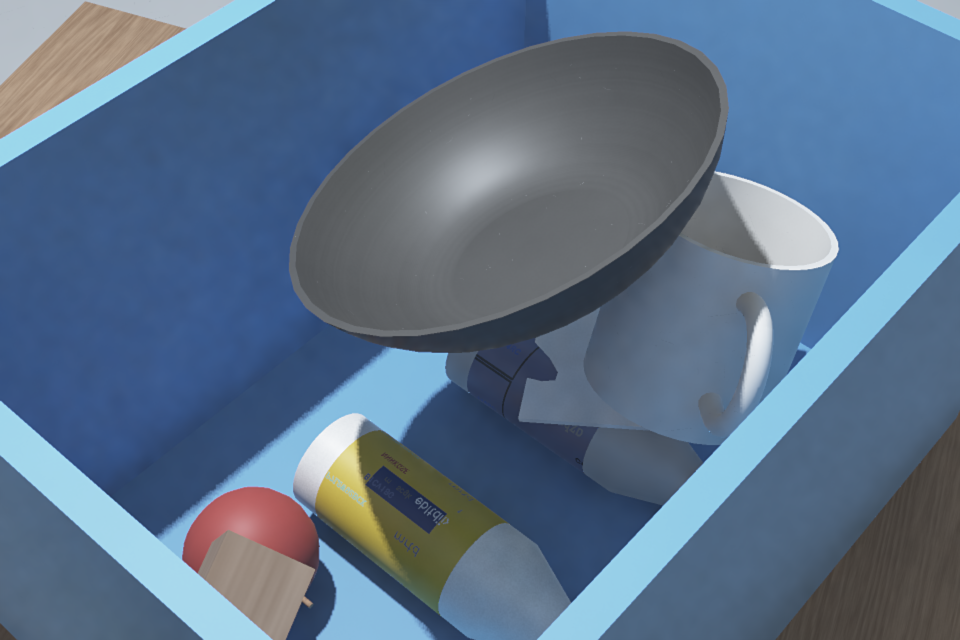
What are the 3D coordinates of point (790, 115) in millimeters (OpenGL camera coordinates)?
(148, 97, -651)

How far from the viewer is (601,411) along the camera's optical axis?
64.7 cm

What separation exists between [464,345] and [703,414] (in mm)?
125

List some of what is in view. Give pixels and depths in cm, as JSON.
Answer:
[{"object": "bowl", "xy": [514, 194], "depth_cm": 60.0}, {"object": "bottle", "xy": [428, 533], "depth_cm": 60.2}]

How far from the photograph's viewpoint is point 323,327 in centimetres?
74.4

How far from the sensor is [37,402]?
0.594 m

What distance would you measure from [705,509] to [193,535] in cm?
27.1

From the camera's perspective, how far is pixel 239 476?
2.233 ft

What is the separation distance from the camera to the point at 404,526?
1.990 ft

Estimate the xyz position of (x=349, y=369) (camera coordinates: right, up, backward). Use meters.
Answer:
(-0.069, -0.026, -0.726)

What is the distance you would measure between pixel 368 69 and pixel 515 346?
15.2 centimetres

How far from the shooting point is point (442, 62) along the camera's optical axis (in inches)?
27.59

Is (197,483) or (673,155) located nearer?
(673,155)

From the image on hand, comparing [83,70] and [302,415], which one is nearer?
[302,415]

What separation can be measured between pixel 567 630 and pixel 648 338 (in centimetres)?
20.1

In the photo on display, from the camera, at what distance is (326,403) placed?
711 millimetres

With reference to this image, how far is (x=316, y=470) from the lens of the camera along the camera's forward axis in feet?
2.066

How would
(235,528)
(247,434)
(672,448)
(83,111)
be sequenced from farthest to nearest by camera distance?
(247,434) → (672,448) → (235,528) → (83,111)
